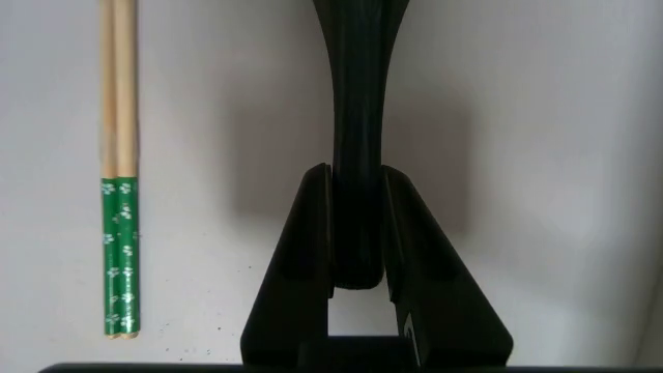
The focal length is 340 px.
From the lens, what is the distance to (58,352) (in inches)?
6.90

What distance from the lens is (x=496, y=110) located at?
0.490 ft

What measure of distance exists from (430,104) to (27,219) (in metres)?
0.20

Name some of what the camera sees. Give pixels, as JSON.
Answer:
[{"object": "black spoon", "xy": [355, 104]}]

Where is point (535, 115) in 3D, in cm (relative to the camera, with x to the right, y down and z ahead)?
(9.0, -3.0, 14.9)

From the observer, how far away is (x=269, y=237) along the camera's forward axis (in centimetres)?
16.3

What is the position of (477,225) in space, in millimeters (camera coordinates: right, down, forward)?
(69, 19, 159)

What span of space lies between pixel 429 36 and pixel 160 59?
0.12 meters

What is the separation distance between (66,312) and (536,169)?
24.0 centimetres

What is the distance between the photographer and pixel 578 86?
0.475ft

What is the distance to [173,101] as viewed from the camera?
157 mm

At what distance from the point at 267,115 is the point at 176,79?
0.148 feet

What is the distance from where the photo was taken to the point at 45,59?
0.15m

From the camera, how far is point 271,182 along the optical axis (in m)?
0.16

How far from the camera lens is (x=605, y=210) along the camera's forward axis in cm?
15.1
